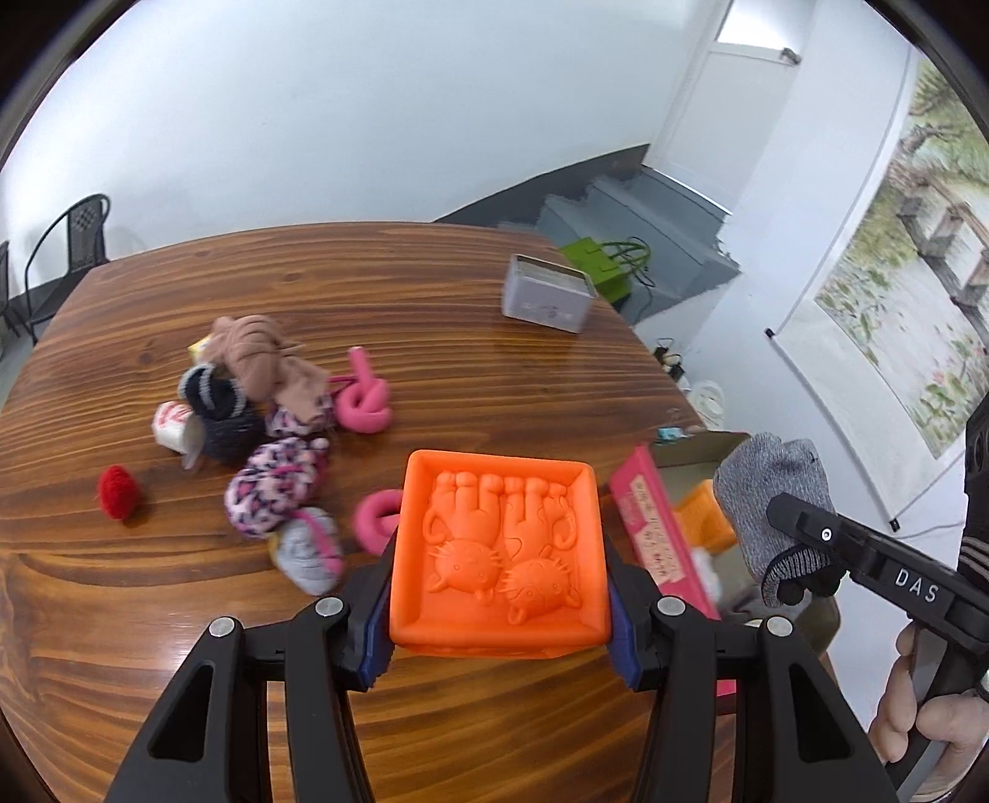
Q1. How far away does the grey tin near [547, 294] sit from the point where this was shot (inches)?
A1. 17.5 inches.

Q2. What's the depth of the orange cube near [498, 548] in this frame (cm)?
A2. 9.2 centimeters.

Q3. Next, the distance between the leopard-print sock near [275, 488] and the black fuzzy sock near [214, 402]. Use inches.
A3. 3.8 inches.

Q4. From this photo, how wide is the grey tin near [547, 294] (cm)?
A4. 11.5 centimeters.

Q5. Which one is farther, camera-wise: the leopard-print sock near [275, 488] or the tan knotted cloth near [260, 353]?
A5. The tan knotted cloth.

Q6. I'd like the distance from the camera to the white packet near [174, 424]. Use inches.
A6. 8.6 inches.

